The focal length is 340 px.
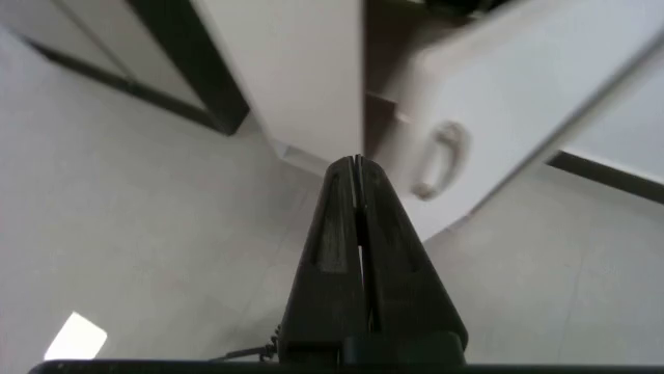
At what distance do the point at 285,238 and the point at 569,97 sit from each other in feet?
2.59

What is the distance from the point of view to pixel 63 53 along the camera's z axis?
1247 millimetres

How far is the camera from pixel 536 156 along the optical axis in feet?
1.65

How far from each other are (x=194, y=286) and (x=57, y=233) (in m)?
0.53

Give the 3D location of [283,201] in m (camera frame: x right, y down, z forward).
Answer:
(-0.145, 0.045, 1.050)

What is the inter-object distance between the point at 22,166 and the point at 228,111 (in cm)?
82.6

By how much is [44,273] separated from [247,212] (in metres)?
0.68

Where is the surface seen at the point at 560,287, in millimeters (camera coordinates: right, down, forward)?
(607, 266, 888)

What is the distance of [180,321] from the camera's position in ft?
3.15

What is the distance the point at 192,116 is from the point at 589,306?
1302 mm

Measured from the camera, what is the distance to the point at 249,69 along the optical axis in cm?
65.9

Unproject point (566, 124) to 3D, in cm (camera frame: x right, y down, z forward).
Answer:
(30.3, -8.0, 43.2)

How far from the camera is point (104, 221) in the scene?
1.10m

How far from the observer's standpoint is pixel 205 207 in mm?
1074

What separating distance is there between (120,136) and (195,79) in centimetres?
51.9

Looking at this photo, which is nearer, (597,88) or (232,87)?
(597,88)

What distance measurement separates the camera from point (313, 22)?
0.46 metres

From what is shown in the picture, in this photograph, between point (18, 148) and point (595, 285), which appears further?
point (18, 148)

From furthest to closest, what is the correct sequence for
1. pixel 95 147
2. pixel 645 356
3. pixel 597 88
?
pixel 95 147
pixel 645 356
pixel 597 88

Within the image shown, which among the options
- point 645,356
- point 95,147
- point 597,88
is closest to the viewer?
point 597,88

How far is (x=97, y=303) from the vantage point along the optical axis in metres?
1.01

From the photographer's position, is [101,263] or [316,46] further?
[101,263]

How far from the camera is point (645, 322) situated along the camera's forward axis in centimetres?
82.9
